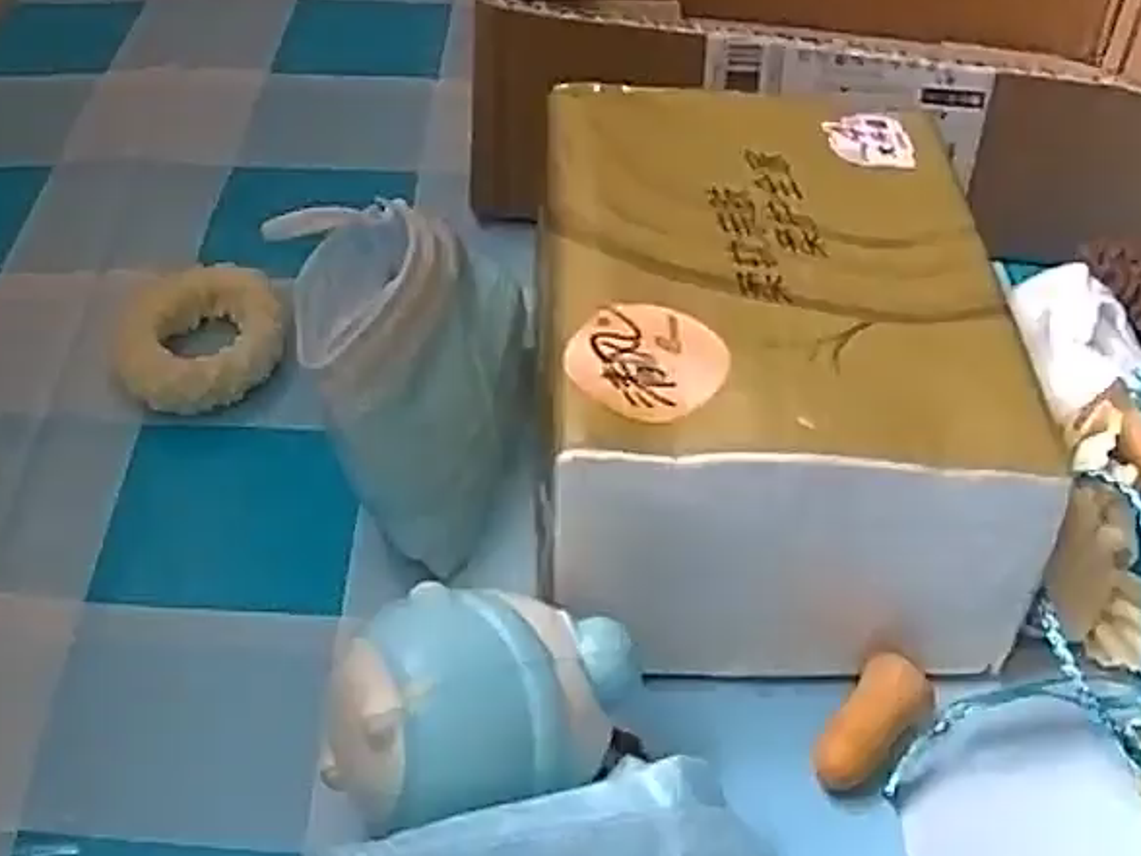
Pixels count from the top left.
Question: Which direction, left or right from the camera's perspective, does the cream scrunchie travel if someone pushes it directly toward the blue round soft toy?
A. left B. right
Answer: B

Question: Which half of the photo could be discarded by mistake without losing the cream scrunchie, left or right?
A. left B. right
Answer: B

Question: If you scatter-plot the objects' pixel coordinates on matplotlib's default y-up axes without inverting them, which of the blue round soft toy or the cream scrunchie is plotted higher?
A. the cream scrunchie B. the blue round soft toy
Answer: B

